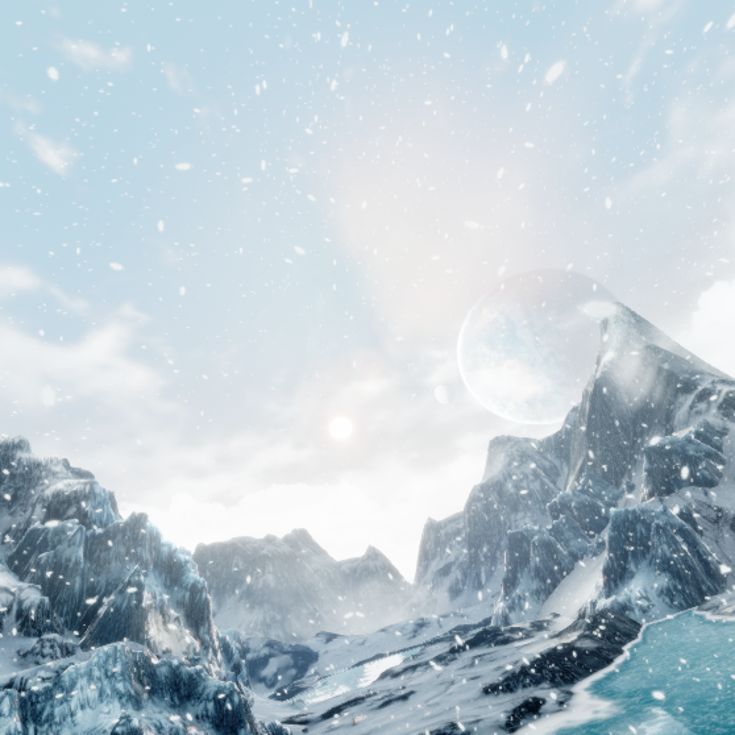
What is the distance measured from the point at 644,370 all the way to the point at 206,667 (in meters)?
54.9

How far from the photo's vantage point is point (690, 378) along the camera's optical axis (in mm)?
44836

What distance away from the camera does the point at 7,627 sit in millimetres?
22487

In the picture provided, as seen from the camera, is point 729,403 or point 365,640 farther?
point 365,640

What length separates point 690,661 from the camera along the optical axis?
15.6 meters

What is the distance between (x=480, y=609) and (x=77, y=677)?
187 ft

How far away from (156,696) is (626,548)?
28504mm

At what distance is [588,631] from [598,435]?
36349mm

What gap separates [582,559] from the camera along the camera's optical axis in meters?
39.0

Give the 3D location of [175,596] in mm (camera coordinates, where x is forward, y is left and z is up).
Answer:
(31134, 13457, -16075)

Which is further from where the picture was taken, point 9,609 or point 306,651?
point 306,651

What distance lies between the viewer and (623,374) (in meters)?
55.2

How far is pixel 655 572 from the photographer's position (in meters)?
26.2

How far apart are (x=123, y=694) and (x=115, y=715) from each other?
68 cm

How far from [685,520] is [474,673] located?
62.6 feet

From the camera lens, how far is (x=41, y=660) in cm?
2059

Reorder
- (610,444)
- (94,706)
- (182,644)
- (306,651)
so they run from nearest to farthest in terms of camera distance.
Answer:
1. (94,706)
2. (182,644)
3. (610,444)
4. (306,651)

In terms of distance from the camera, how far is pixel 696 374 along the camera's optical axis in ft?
150

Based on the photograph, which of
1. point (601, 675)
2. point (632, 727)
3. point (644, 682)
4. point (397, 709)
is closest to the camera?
point (632, 727)

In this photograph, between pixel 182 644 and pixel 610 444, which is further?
pixel 610 444

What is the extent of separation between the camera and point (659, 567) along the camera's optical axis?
85.9 feet

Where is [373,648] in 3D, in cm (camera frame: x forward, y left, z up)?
(5555, -96, -3565)

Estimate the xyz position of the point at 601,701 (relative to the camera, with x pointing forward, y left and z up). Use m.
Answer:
(13.67, -7.46, -10.54)
